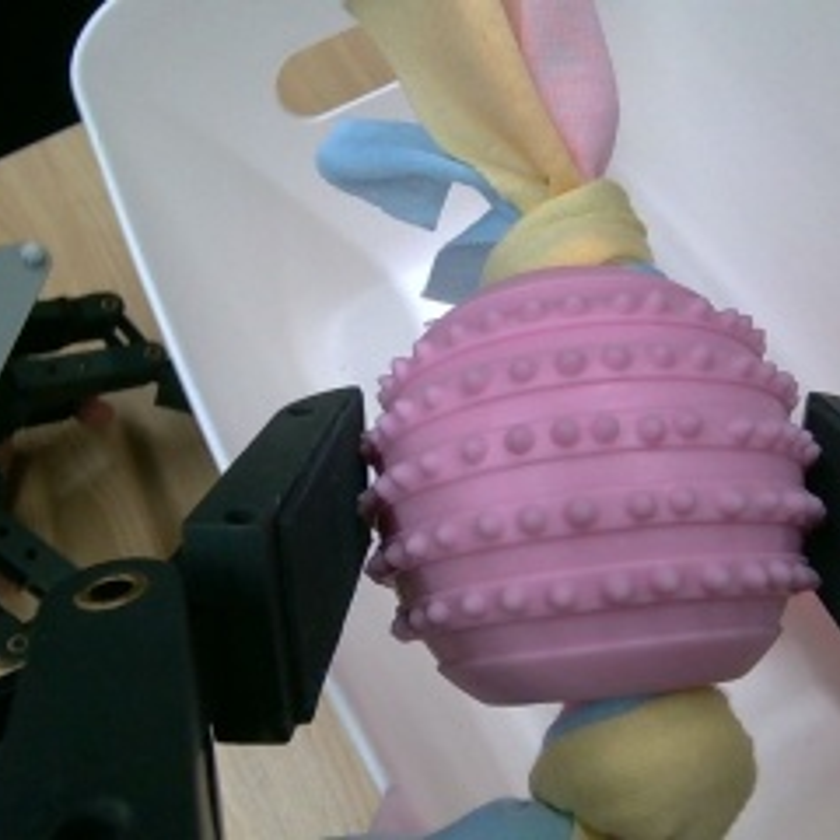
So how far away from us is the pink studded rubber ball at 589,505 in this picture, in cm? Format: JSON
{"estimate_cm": 7.3}

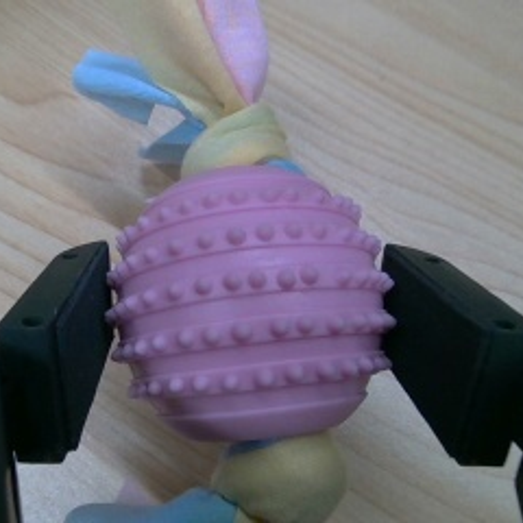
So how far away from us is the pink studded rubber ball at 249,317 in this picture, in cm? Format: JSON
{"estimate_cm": 7.5}

